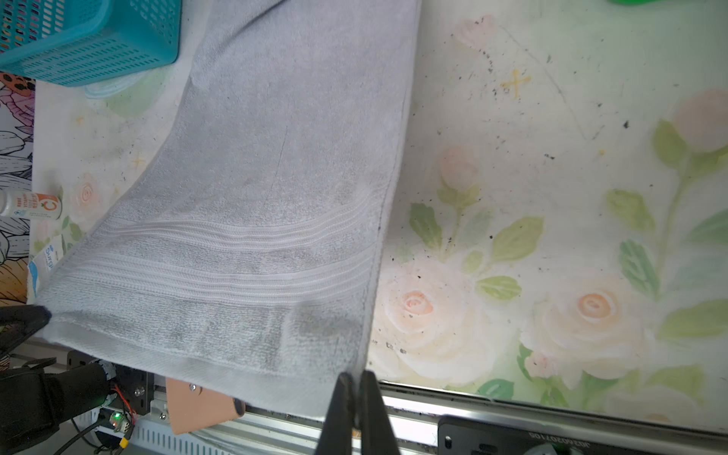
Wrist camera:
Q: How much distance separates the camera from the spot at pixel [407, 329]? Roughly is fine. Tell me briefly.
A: 27cm from the camera.
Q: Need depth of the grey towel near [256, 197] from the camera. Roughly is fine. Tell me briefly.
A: About 23cm.
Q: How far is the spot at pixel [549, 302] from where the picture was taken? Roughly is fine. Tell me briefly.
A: 23cm or so.
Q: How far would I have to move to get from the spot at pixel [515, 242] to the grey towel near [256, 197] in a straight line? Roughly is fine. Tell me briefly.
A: Roughly 25cm in a straight line.
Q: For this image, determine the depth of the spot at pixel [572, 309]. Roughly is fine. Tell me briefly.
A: The camera is 23cm from the spot at pixel [572, 309].
